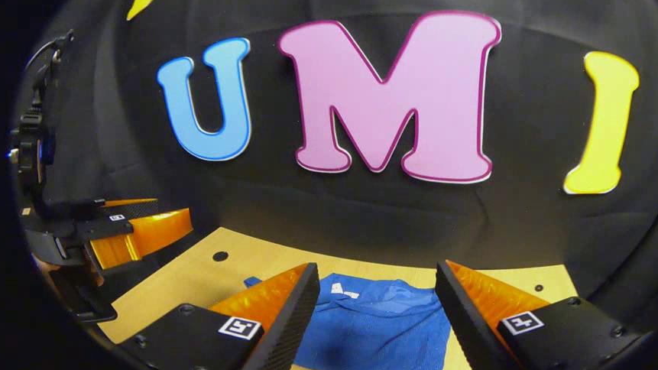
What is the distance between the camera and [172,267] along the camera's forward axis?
0.63 meters

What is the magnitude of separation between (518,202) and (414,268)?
0.33 m

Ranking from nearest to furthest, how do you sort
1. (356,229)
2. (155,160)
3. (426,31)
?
(426,31) < (356,229) < (155,160)

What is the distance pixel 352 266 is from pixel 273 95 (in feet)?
1.67

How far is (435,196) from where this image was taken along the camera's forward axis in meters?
0.43

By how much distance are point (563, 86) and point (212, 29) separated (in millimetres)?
722

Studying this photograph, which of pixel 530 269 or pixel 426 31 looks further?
pixel 530 269

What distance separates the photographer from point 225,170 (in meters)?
0.61

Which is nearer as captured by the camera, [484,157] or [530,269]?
[484,157]

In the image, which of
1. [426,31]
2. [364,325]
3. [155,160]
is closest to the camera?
[426,31]

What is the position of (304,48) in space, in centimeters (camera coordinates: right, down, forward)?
(-5.0, -26.1, 36.0)

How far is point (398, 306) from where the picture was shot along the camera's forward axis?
457 mm

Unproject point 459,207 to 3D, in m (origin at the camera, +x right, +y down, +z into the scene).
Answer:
(0.249, 0.054, 0.424)

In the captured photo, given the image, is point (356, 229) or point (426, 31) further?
point (356, 229)

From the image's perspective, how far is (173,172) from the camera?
73.8cm

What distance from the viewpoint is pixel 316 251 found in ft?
2.23

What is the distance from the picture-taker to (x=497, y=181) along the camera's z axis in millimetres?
365

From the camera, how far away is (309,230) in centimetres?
62.8

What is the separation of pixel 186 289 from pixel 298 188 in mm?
466

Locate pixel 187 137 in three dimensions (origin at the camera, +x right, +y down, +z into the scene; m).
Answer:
(-0.401, -0.136, 0.597)

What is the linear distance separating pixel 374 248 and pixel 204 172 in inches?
20.67

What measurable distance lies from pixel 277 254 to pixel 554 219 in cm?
72.8

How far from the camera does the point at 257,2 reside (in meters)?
0.35
